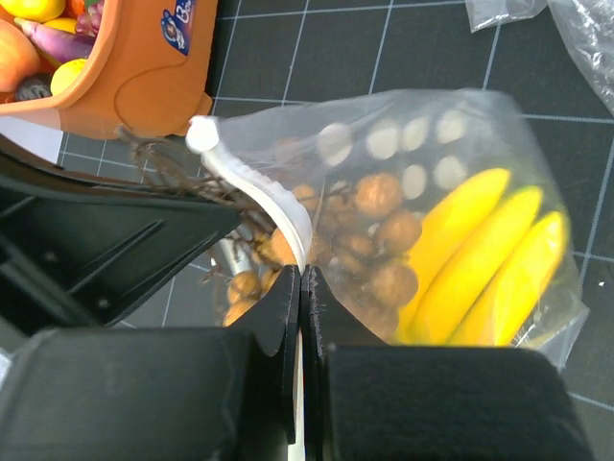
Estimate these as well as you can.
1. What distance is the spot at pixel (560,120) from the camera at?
~309 millimetres
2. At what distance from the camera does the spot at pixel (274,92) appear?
~442 millimetres
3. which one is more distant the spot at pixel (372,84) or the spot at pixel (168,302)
the spot at pixel (168,302)
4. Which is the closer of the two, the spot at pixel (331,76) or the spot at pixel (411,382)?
the spot at pixel (411,382)
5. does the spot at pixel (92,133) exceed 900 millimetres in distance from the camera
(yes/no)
no
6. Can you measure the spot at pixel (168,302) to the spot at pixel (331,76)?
~342 millimetres
